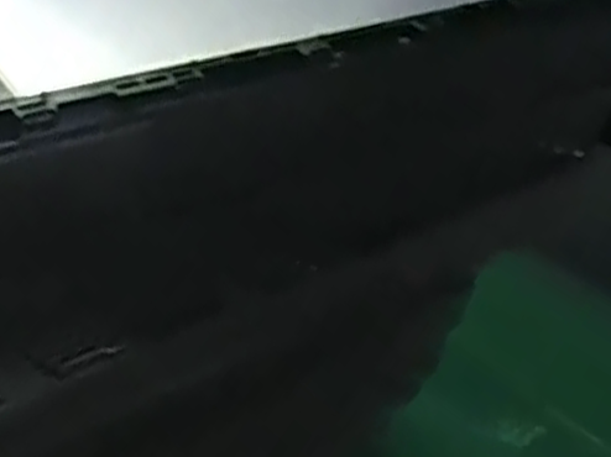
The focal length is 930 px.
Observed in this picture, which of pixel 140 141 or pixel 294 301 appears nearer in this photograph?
pixel 140 141

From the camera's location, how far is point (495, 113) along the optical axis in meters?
0.222

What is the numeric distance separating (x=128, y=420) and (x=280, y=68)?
80mm

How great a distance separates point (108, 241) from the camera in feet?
0.549

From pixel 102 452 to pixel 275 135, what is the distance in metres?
0.078

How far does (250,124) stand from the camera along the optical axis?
0.585 ft

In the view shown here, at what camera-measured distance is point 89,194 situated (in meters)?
0.158

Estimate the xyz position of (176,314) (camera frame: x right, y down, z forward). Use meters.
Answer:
(-0.026, 0.018, 0.189)

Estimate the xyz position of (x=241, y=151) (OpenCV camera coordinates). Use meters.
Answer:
(-0.012, -0.015, 0.180)

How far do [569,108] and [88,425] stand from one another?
0.151m

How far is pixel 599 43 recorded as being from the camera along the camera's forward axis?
0.245 meters

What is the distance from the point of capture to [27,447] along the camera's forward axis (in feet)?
0.590

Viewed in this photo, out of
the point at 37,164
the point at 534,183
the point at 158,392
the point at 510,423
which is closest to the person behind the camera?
the point at 37,164

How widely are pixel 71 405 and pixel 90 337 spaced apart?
0.054 ft

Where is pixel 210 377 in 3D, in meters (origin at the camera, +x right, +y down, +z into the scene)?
(-0.021, 0.033, 0.203)

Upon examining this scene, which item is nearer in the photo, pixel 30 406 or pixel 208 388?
pixel 30 406

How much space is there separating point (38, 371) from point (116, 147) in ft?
0.156

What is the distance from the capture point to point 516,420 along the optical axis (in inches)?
17.35

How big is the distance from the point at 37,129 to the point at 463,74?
9.9cm

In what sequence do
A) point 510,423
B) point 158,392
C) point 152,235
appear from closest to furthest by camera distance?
point 152,235 < point 158,392 < point 510,423

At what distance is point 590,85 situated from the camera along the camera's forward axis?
25.5 centimetres

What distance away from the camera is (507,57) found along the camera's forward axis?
8.50 inches
